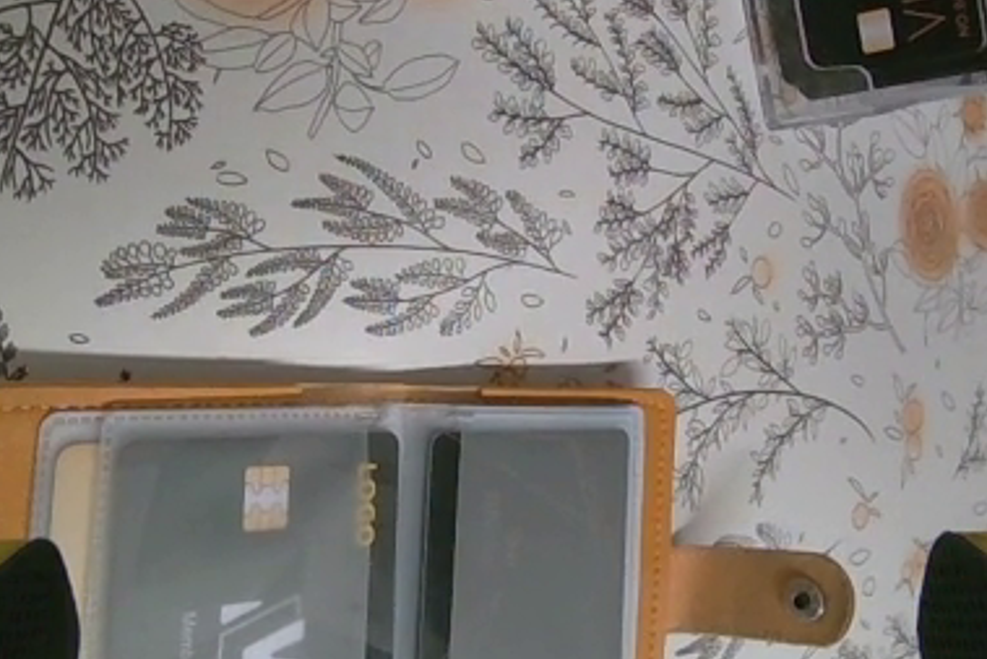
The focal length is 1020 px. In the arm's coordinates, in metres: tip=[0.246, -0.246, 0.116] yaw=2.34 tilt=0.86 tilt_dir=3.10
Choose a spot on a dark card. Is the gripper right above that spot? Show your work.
Dark card: at (527, 509)
Spot straight below the gripper: (130, 469)
Error right in the image ≈ 0.084 m
Error up in the image ≈ -0.017 m
Image right, in the arm's axes = (cos(yaw), sin(yaw)) = (cos(2.34), sin(2.34)) = (-0.696, 0.718)
Image up, in the arm's axes = (-sin(yaw), cos(yaw)) = (-0.718, -0.696)
Move = error right * image right + error up * image up = 0.084 * (-0.696, 0.718) + (-0.017) * (-0.718, -0.696) = (-0.046, 0.072) m
Goal = tip + move = (0.246, -0.246) + (-0.046, 0.072) = (0.200, -0.174) m
Distance to move = sqrt((-0.046)^2 + 0.072^2) = 0.085 m
Lined up (within 0.02 m)? 0.085 >= 0.02, so no
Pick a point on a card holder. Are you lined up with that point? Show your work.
Card holder: at (381, 608)
Spot straight below the gripper: (130, 469)
Error right in the image ≈ 0.049 m
Error up in the image ≈ -0.030 m
Image right, in the arm's axes = (cos(yaw), sin(yaw)) = (cos(2.34), sin(2.34)) = (-0.696, 0.718)
Image up, in the arm's axes = (-sin(yaw), cos(yaw)) = (-0.718, -0.696)
Move = error right * image right + error up * image up = 0.049 * (-0.696, 0.718) + (-0.030) * (-0.718, -0.696) = (-0.013, 0.056) m
Goal = tip + move = (0.246, -0.246) + (-0.013, 0.056) = (0.233, -0.190) m
Distance to move = sqrt((-0.013)^2 + 0.056^2) = 0.057 m
Lined up (within 0.02 m)? 0.057 >= 0.02, so no
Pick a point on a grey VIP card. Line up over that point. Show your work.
Grey VIP card: at (243, 550)
Spot straight below the gripper: (130, 469)
Error right in the image ≈ 0.020 m
Error up in the image ≈ -0.015 m
Image right, in the arm's axes = (cos(yaw), sin(yaw)) = (cos(2.34), sin(2.34)) = (-0.696, 0.718)
Image up, in the arm's axes = (-sin(yaw), cos(yaw)) = (-0.718, -0.696)
Move = error right * image right + error up * image up = 0.020 * (-0.696, 0.718) + (-0.015) * (-0.718, -0.696) = (-0.003, 0.025) m
Goal = tip + move = (0.246, -0.246) + (-0.003, 0.025) = (0.243, -0.221) m
Distance to move = sqrt((-0.003)^2 + 0.025^2) = 0.025 m
Lined up before the move (within 0.02 m)? 0.025 >= 0.02, so no
